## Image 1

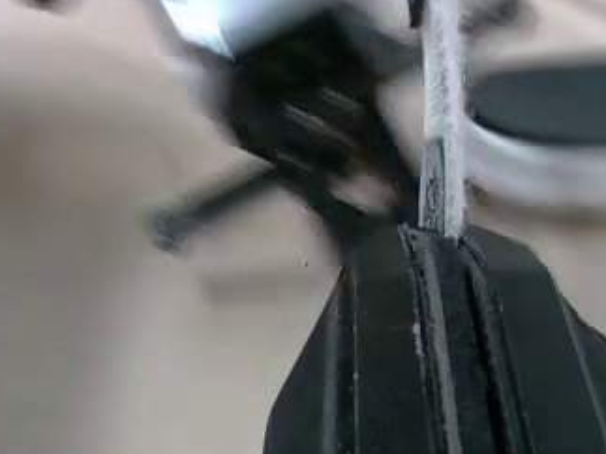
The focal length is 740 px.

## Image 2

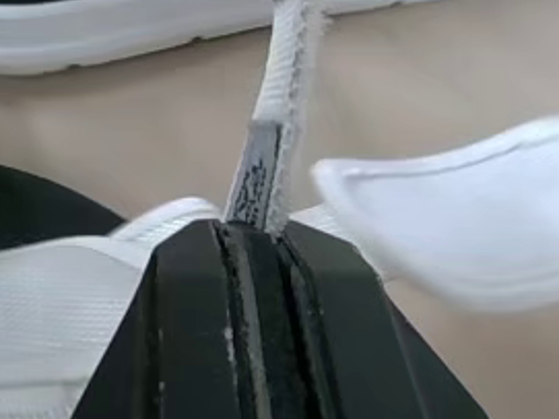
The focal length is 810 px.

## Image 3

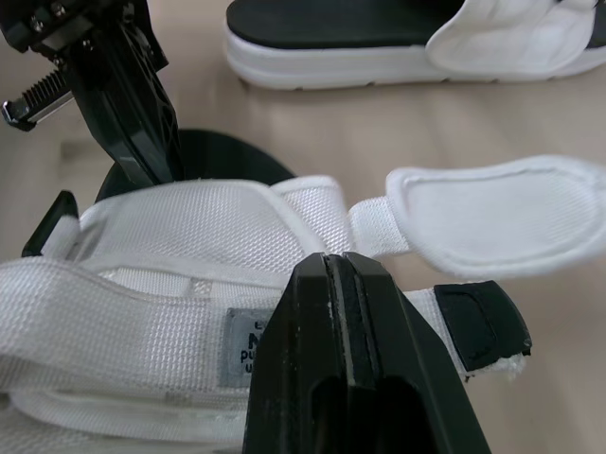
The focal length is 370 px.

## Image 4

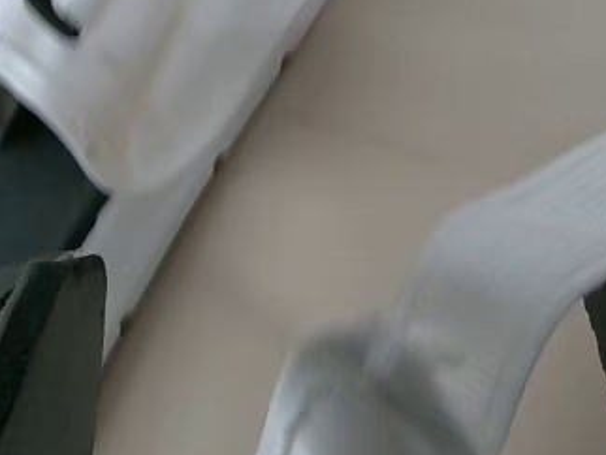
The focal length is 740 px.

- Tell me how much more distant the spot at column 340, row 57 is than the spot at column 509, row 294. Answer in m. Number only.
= 0.124
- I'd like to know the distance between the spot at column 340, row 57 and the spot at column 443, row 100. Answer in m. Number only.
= 0.044
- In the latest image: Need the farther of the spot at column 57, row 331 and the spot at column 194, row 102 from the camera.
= spot at column 194, row 102
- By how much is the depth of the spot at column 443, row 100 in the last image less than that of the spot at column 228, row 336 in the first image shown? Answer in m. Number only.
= 0.048
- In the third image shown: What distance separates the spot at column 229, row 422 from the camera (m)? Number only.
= 0.088
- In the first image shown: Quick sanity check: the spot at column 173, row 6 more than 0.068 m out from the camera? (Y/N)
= Y
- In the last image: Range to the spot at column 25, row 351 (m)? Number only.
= 0.068
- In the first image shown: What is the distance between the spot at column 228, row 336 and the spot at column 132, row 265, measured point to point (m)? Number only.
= 0.045
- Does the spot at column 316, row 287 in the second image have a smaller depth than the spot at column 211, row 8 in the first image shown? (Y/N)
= Y
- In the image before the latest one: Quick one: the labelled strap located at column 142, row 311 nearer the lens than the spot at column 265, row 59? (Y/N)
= Y
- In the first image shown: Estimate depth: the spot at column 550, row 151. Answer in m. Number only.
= 0.256
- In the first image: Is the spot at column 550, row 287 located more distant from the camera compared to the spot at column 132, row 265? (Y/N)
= N
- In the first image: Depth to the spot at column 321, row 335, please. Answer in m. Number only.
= 0.072
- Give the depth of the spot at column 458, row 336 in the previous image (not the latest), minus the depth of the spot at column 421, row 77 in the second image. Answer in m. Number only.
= -0.198
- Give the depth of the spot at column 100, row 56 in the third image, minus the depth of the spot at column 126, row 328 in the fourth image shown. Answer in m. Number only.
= -0.082
